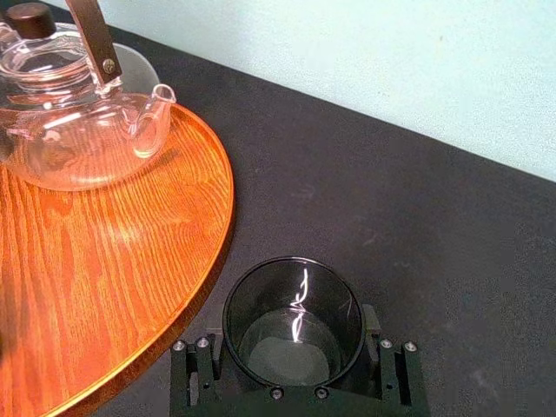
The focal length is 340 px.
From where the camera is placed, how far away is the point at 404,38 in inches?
11.81

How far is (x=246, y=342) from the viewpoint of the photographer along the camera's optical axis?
0.192 meters

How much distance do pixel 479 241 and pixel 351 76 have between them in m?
0.205

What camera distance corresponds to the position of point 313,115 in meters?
0.366

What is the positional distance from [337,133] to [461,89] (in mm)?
116

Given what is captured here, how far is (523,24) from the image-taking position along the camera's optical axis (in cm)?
24.8

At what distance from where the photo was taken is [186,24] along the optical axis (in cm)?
43.6

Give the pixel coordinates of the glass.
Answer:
(293, 321)

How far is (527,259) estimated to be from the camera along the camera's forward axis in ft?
0.811

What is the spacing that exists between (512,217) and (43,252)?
1.189 feet

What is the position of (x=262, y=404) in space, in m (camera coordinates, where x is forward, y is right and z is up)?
(0.120, -0.006, -0.068)

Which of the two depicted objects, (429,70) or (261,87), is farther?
(261,87)

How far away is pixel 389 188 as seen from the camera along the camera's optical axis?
0.294m

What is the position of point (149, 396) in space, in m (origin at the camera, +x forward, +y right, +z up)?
(0.188, -0.072, -0.101)

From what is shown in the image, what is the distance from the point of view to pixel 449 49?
0.936 ft

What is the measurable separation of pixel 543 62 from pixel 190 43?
39.0 cm

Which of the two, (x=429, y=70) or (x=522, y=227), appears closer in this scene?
(x=522, y=227)
